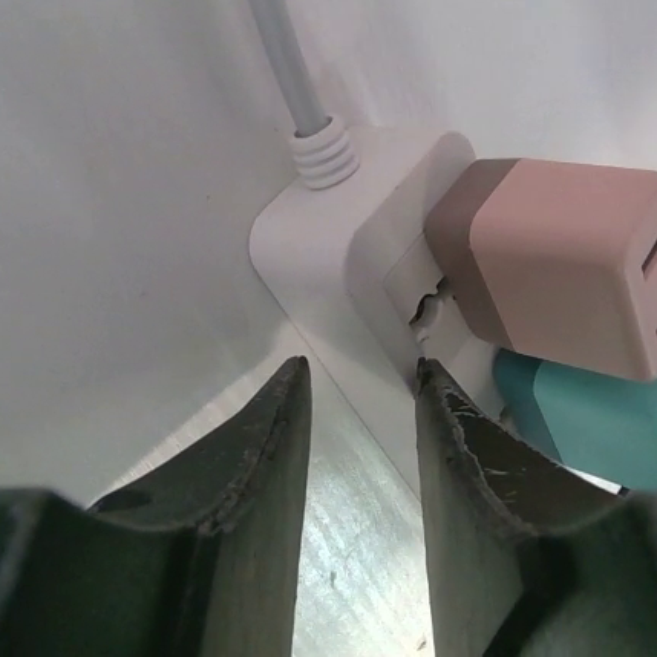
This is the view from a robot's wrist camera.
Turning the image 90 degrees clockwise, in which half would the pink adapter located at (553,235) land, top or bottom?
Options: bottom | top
bottom

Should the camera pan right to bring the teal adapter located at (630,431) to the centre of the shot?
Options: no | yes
yes

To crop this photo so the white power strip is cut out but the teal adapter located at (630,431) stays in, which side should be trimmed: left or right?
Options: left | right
left

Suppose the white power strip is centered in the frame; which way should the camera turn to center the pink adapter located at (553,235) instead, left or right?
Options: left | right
right

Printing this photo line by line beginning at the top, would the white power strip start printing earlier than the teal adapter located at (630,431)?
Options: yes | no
yes

